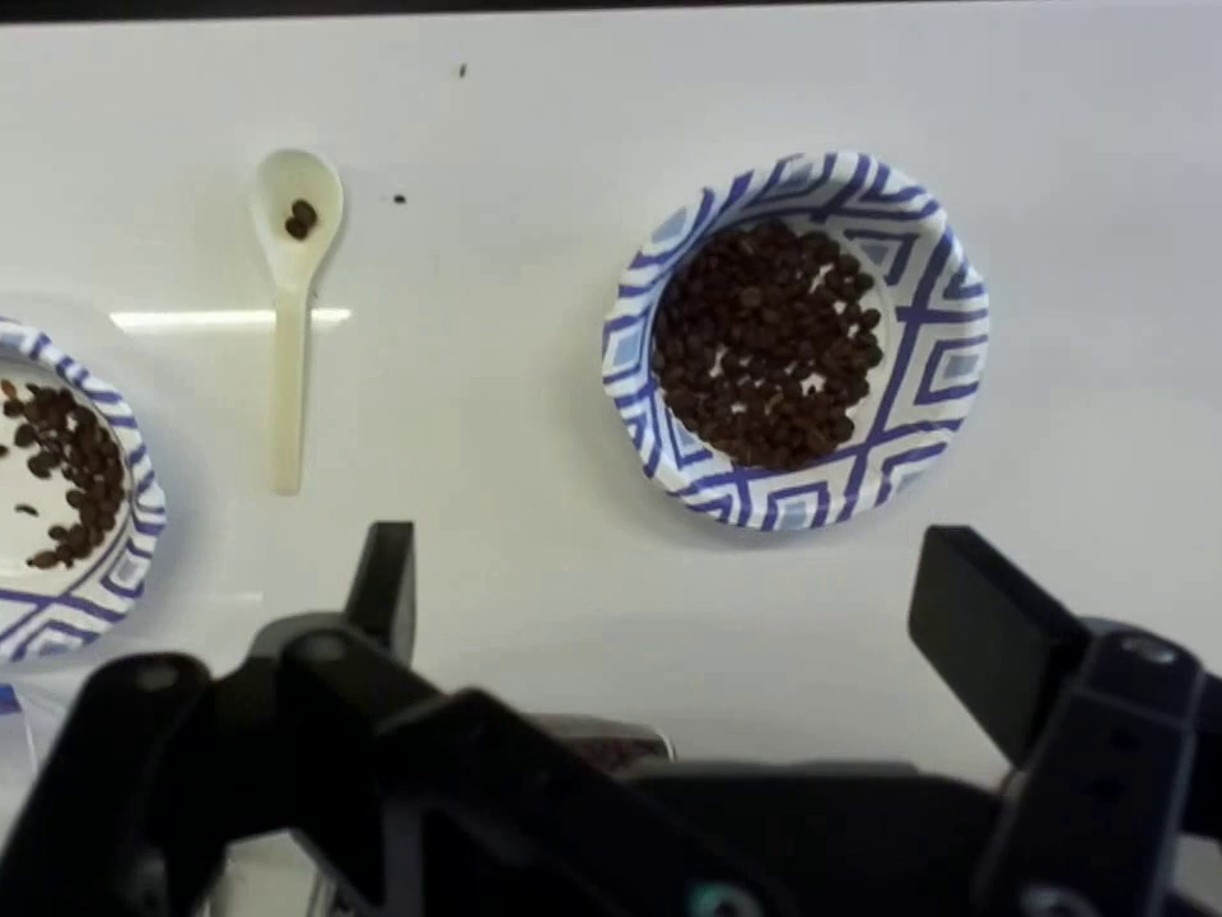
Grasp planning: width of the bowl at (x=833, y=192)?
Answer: 14.4 centimeters.
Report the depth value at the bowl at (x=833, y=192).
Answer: 35.7 centimeters.
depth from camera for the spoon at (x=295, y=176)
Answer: 37.2 centimeters.
